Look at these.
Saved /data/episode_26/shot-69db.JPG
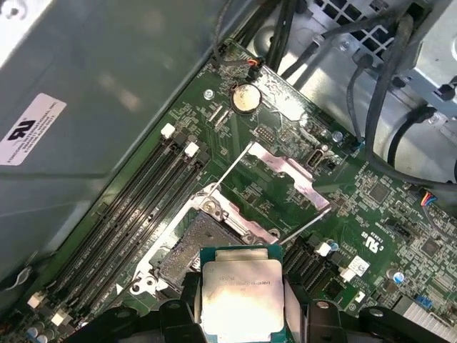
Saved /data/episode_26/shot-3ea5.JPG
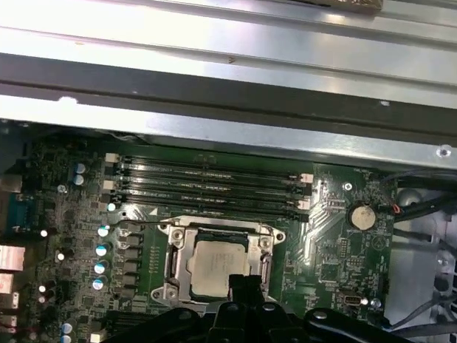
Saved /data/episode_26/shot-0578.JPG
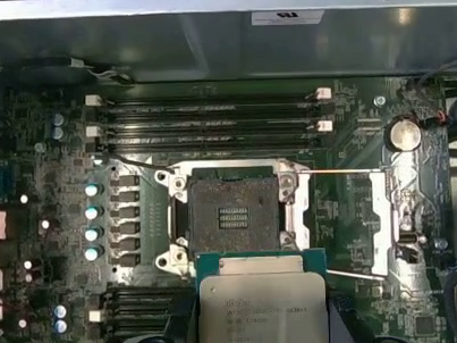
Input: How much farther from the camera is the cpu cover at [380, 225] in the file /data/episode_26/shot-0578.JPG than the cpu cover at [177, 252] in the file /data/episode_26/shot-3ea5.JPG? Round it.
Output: 7 centimeters
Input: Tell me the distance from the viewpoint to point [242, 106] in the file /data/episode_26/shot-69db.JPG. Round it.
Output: around 20 centimeters
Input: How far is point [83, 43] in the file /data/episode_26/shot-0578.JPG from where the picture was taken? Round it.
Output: around 23 centimeters
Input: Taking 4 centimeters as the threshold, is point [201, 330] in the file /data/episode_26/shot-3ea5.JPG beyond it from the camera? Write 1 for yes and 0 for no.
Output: 1
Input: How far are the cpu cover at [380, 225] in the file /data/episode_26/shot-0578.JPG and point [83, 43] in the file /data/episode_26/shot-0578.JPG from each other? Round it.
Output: around 21 centimeters
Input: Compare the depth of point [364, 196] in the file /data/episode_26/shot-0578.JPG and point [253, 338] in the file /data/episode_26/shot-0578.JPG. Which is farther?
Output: point [364, 196] in the file /data/episode_26/shot-0578.JPG
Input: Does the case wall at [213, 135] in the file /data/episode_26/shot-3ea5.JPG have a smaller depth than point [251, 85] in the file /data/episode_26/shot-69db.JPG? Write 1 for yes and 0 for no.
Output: 1
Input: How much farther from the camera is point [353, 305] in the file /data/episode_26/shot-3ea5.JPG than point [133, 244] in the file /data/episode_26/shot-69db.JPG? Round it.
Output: 3 centimeters
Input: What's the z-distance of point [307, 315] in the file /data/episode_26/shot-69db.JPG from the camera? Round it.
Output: around 10 centimeters
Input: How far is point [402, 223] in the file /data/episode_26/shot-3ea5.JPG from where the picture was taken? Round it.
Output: around 26 centimeters
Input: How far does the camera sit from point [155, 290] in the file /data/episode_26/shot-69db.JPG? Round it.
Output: around 20 centimeters
